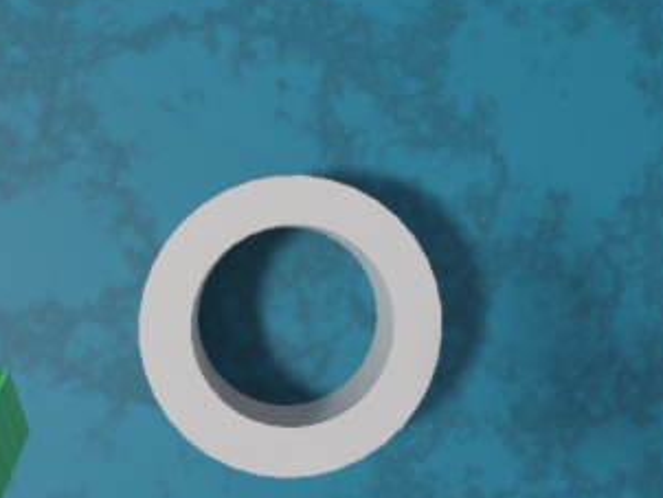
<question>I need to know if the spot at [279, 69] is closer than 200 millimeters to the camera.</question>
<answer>no</answer>
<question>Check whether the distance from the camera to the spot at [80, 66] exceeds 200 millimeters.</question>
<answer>yes</answer>
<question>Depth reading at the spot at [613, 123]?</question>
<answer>around 408 millimeters</answer>
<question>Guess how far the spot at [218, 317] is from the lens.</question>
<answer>around 393 millimeters</answer>
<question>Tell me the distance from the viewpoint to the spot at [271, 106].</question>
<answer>around 395 millimeters</answer>
